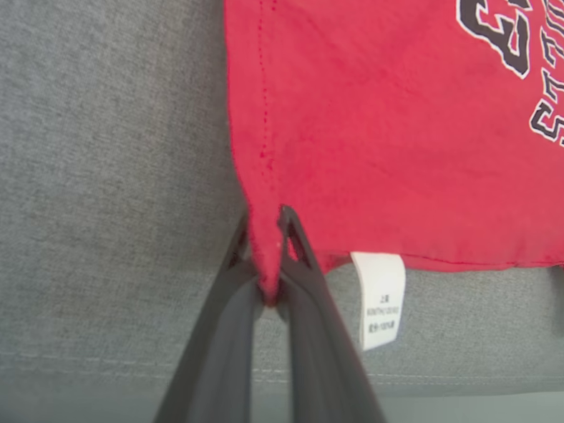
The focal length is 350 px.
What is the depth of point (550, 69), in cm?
24.4
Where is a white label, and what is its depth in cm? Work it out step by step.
Location: (381, 298)
Edge pixels: (377, 254), (387, 342)
Apparent span = sqrt((387 - 377)**2 + (342 - 254)**2) = 89 px
Real span ~ 3.2 cm
Distance = focal length * real span / apparent span = 350 * 3.2 / 89 = 12.6 cm
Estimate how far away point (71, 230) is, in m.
0.110
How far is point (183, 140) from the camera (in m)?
0.123
